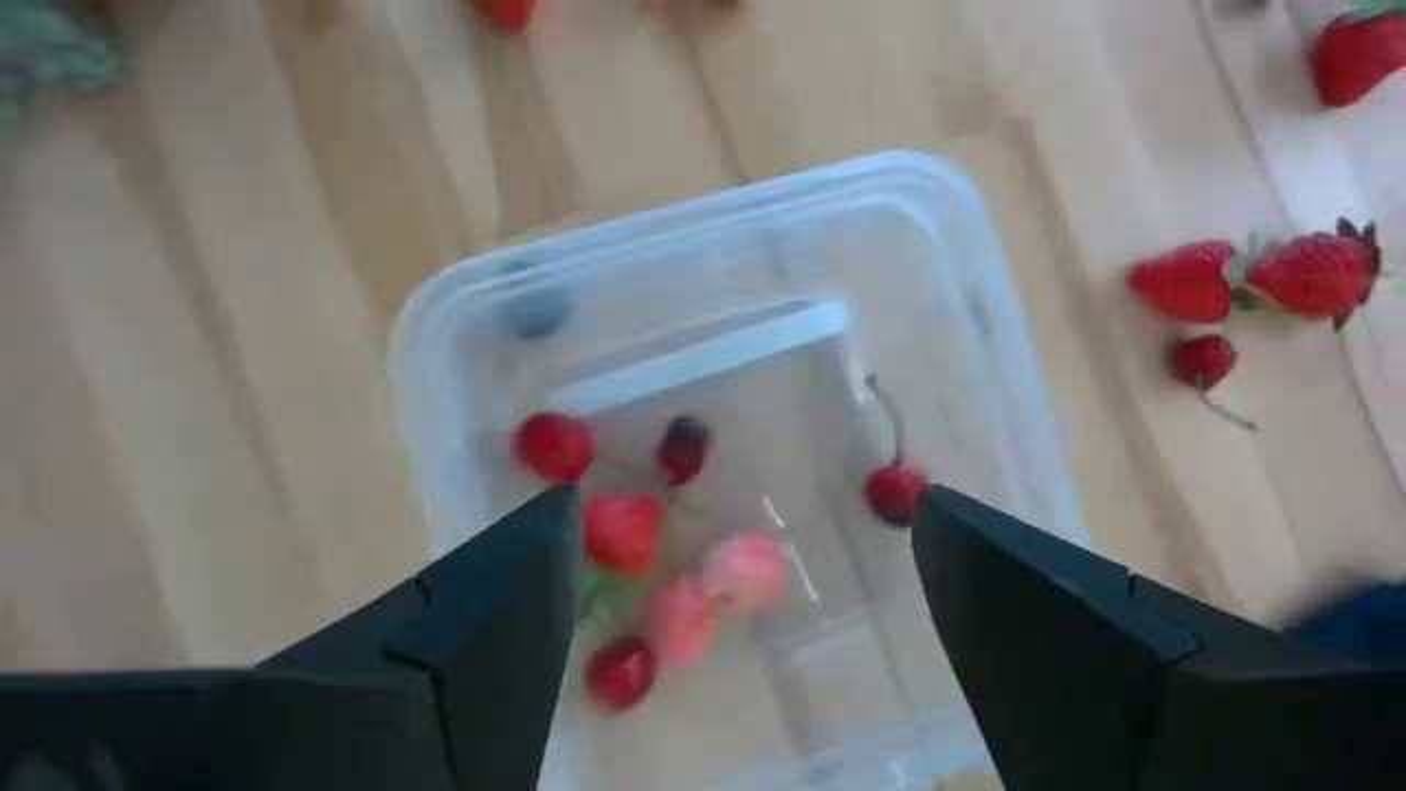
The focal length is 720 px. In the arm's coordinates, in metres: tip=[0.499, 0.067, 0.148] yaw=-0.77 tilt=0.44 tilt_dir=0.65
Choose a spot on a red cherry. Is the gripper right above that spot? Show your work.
Red cherry: at (554, 442)
Going straight down, the gripper lands at: (700, 476)
Gap right in the image ≈ -0.050 m
Gap up in the image ≈ 0.011 m
Image right, in the arm's axes = (cos(yaw), sin(yaw)) = (cos(-0.77), sin(-0.77)) = (0.718, -0.696)
Image up, in the arm's axes = (-sin(yaw), cos(yaw)) = (0.696, 0.718)
Move = gap right × image right + gap up × image up = -0.050 × (0.718, -0.696) + 0.011 × (0.696, 0.718) = (-0.028, 0.043) m
Goal = tip + move = (0.499, 0.067) + (-0.028, 0.043) = (0.471, 0.110) m
Length of the move = √((-0.028)² + 0.043²) = 0.051 m
Lined up (within 0.02 m)? 0.051 ≥ 0.02, so no
